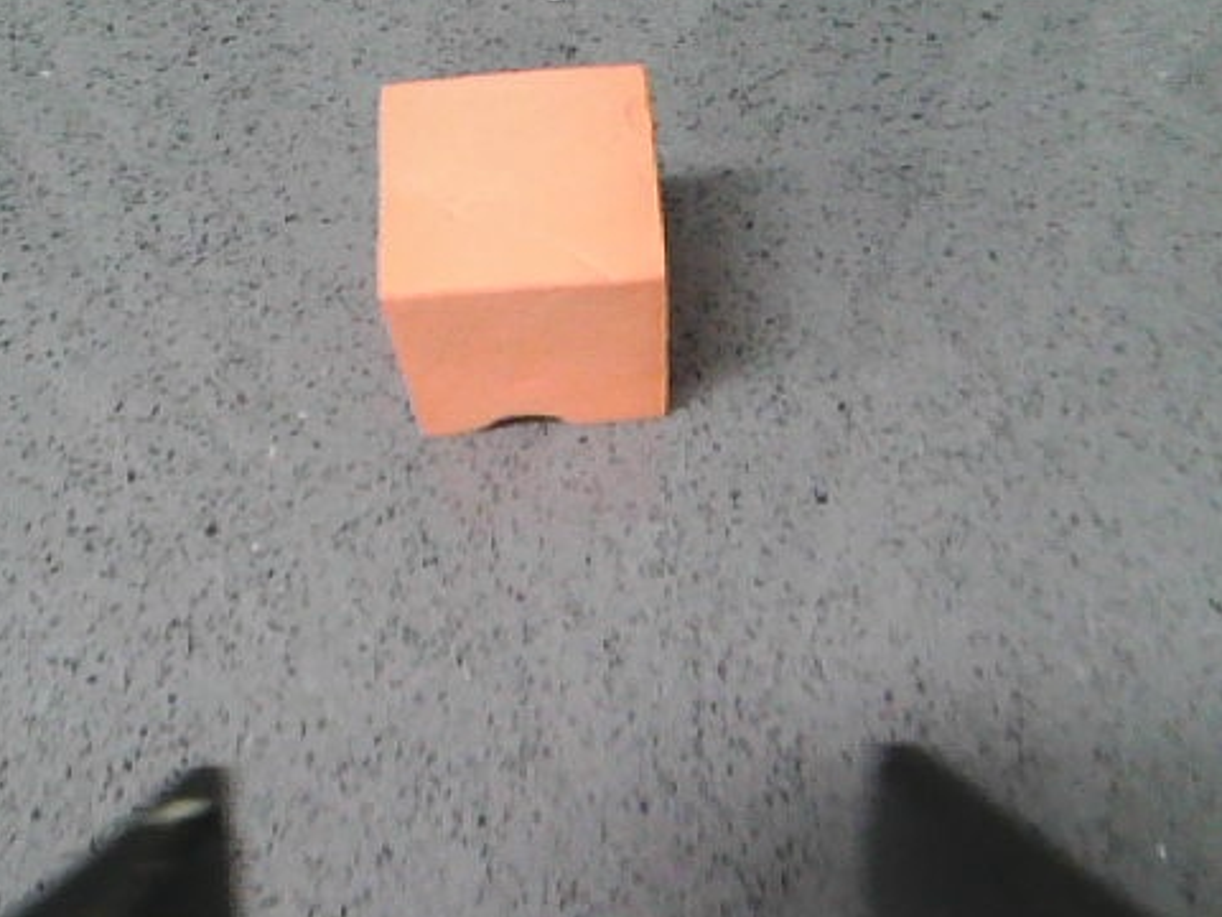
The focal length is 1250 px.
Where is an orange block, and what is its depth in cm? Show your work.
Location: (523, 268)
Edge pixels: (507, 75), (533, 413)
Apparent size = sqrt((533 - 507)^2 + (413 - 75)^2) = 339 px
Real size: about 7.8 cm
Distance = focal length * real size / apparent size = 1250 * 7.8 / 339 = 28.8 cm
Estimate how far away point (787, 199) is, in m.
0.34
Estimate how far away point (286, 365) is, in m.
0.33
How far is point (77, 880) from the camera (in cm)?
10.2
